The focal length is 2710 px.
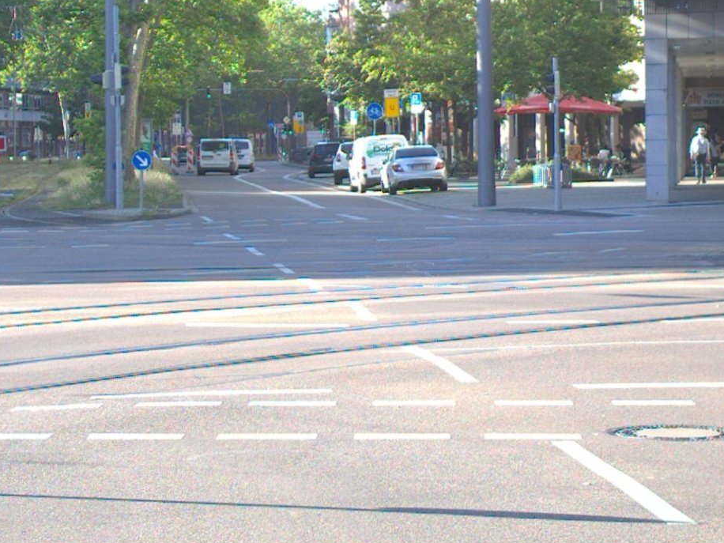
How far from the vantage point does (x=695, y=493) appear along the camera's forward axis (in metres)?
12.0

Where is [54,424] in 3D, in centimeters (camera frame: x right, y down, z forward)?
(-171, 85, 1510)

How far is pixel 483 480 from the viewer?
12.6 m

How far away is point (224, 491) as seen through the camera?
12055mm

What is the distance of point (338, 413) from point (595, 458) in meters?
2.52

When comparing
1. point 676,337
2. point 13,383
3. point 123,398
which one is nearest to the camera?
point 123,398

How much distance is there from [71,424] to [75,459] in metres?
1.64

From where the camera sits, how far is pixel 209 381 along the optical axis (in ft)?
59.2

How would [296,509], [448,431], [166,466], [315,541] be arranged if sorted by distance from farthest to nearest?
[448,431], [166,466], [296,509], [315,541]

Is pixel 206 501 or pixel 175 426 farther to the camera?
pixel 175 426

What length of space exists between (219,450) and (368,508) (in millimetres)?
2349

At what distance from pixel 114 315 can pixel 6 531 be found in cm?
1419

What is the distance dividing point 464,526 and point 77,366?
8.67 m

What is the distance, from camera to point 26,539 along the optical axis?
10679mm

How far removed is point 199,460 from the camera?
13400mm

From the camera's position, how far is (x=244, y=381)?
59.0ft

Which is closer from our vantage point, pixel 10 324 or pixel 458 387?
pixel 458 387

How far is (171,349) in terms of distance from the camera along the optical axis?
68.9 ft

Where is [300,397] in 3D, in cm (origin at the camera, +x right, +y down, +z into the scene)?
(-37, 77, 1666)

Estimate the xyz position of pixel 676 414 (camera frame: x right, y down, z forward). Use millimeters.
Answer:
(1798, 814, 15526)

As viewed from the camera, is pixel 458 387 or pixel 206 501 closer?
pixel 206 501

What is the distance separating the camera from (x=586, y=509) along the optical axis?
11.6m

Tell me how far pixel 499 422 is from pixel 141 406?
7.65ft
